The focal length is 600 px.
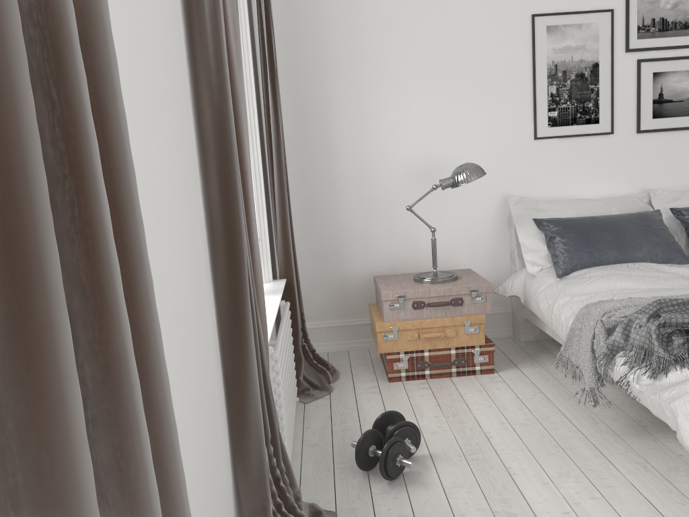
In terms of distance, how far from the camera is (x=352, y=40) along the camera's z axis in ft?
12.8

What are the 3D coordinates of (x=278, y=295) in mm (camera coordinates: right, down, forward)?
(-325, 185, 2958)

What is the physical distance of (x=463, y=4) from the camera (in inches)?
154

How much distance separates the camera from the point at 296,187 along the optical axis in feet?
13.3

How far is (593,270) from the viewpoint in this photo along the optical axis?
3441 mm

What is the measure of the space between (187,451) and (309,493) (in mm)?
1294

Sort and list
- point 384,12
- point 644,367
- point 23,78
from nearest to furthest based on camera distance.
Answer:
point 23,78 → point 644,367 → point 384,12

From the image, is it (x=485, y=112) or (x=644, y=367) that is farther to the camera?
(x=485, y=112)

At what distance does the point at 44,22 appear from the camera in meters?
0.39

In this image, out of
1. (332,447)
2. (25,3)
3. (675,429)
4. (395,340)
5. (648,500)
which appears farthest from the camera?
(395,340)

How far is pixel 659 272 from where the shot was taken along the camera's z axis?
11.0 ft

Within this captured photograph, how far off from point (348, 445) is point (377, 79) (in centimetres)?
237

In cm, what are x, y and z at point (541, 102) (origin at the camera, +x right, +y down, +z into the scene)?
(132, -105, 401)

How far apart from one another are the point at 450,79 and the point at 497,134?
49 centimetres

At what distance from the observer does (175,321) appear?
4.07ft

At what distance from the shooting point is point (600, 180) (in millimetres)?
4124

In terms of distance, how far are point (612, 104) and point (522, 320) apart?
1.58 meters

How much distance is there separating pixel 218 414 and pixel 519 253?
9.52ft

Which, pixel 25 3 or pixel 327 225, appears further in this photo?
pixel 327 225

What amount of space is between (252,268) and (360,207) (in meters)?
2.22

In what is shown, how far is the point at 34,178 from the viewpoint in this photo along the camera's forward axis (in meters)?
0.33

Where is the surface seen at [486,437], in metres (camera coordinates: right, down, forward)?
(0.67, 0.84, 2.79)

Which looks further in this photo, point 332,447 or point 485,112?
point 485,112
